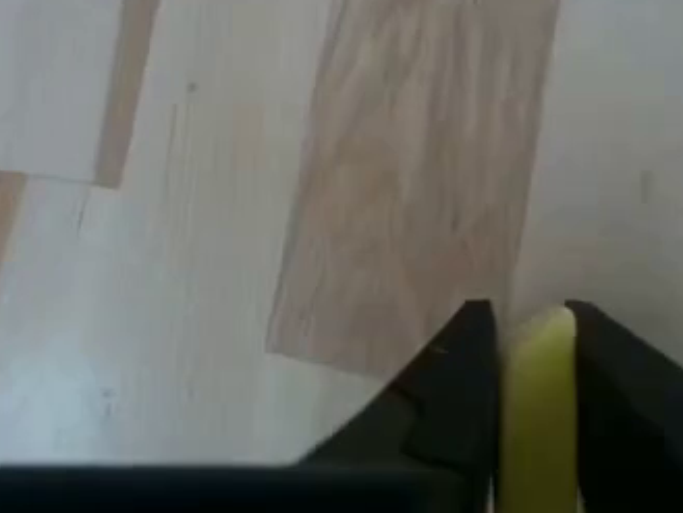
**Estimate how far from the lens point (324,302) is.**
It's roughly 12.2 centimeters from the lens.

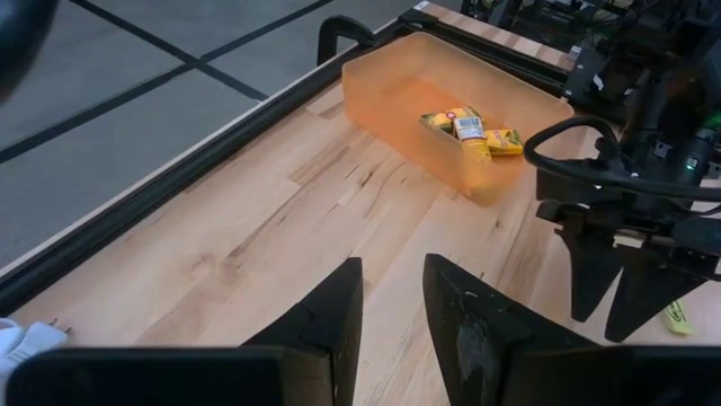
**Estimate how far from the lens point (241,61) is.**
It's roughly 221.5 centimeters from the lens.

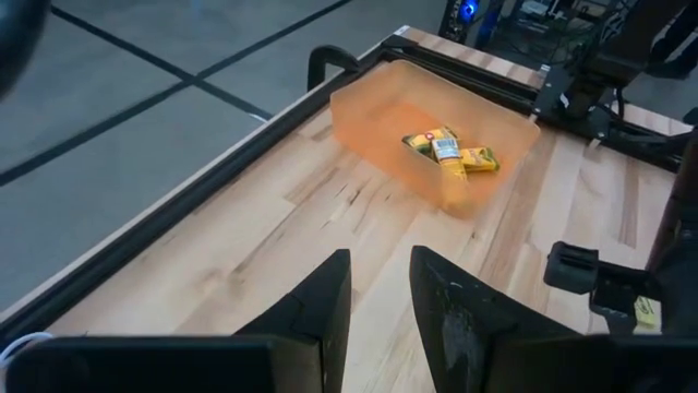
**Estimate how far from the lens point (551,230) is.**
It's roughly 46.1 centimeters from the lens.

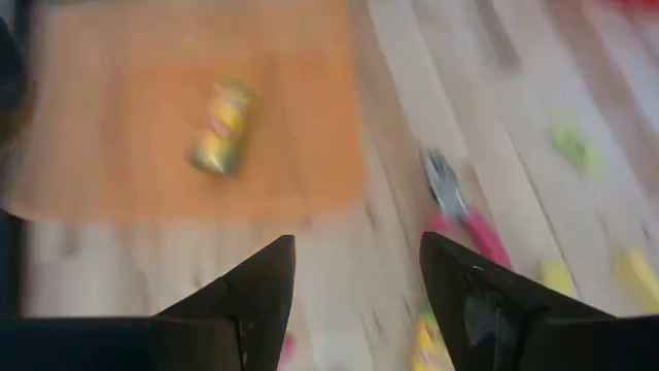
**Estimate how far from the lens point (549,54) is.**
It's roughly 33.5 centimeters from the lens.

